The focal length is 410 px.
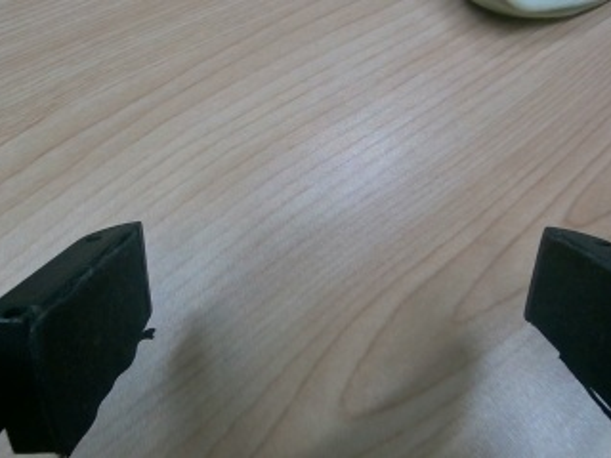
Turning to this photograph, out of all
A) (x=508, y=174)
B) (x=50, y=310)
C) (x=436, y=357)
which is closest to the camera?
(x=50, y=310)

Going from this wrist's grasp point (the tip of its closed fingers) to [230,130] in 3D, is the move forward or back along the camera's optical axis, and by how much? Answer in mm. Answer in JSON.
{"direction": "forward", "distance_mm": 25}

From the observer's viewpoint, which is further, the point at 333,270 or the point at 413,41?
the point at 413,41

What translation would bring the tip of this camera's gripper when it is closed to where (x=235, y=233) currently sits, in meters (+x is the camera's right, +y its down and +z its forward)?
(-0.029, -0.005, 0.009)

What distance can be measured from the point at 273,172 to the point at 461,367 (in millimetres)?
77

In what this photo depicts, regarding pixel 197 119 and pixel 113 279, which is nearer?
pixel 113 279

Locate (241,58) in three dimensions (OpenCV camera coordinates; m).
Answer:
(-0.024, -0.064, 0.154)

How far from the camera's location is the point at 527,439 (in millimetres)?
100

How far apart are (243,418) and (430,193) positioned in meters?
0.08

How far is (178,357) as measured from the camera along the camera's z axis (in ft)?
0.34

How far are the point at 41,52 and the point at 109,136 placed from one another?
0.171 feet

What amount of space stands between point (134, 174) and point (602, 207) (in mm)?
147

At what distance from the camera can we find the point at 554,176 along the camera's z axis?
13.5 centimetres

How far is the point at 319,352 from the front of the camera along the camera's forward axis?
107 millimetres

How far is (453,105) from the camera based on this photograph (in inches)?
5.79

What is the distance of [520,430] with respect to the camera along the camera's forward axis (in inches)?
3.96

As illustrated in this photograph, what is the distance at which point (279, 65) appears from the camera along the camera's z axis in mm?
153

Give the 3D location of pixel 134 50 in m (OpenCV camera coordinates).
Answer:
(-0.064, -0.067, 0.154)

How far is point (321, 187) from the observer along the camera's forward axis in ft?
0.42

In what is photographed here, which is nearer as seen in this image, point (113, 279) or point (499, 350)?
point (113, 279)

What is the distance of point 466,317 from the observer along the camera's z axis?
0.369ft

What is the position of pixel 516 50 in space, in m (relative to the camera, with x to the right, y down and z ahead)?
(0.082, -0.069, 0.161)

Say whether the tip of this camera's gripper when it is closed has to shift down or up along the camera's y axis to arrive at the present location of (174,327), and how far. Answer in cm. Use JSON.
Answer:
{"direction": "down", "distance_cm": 2.0}

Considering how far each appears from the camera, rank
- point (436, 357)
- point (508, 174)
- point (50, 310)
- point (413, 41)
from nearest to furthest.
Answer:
point (50, 310)
point (436, 357)
point (508, 174)
point (413, 41)

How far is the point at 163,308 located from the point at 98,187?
0.149 feet

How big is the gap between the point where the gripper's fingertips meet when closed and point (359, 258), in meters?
0.01

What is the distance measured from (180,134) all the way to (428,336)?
0.10 m
